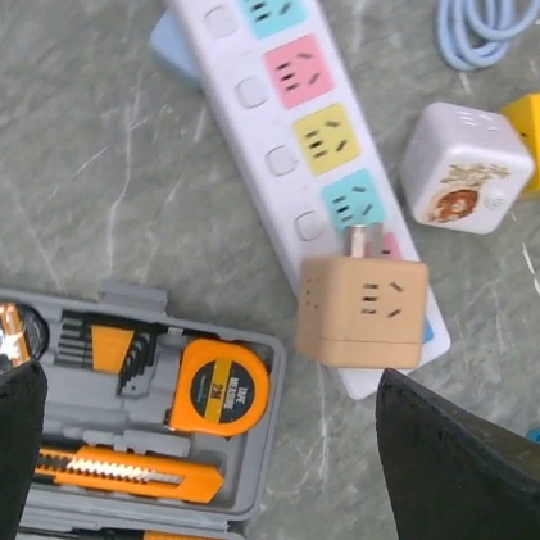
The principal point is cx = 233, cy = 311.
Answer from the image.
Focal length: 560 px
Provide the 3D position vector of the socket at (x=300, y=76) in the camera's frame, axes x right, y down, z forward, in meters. [0.039, -0.137, 0.322]
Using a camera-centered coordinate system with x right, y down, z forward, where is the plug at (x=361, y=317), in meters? [0.065, 0.003, 0.282]
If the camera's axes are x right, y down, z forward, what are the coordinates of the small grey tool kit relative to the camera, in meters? [-0.043, 0.046, 0.351]
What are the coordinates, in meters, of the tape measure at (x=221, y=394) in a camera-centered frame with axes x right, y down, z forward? [-0.007, 0.052, 0.347]
